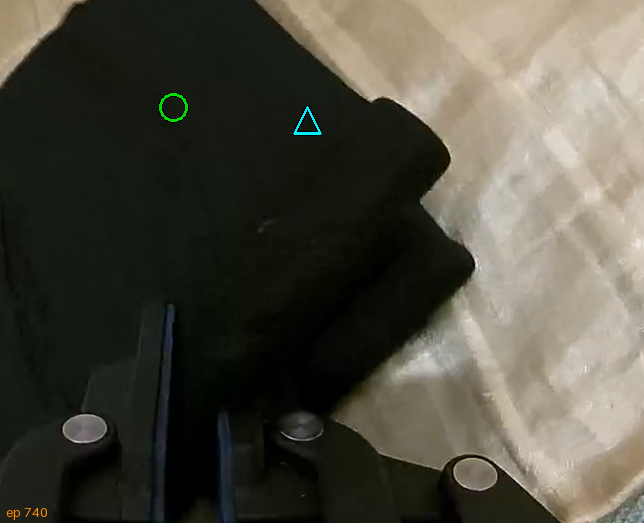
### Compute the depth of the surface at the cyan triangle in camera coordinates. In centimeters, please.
About 13.4 cm

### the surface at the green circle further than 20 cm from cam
No

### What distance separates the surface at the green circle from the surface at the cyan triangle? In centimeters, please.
About 4.5 cm

